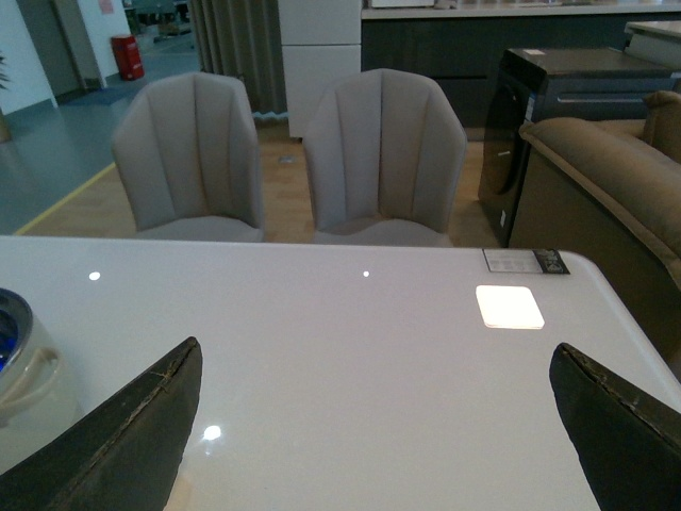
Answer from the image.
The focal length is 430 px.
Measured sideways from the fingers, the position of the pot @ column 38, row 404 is 27.9 centimetres left.
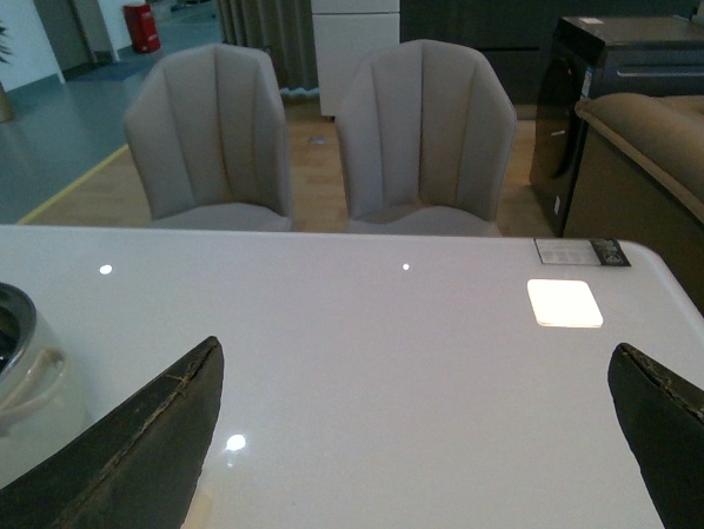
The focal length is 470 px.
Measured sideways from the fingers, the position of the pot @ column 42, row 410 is 28.0 centimetres left.
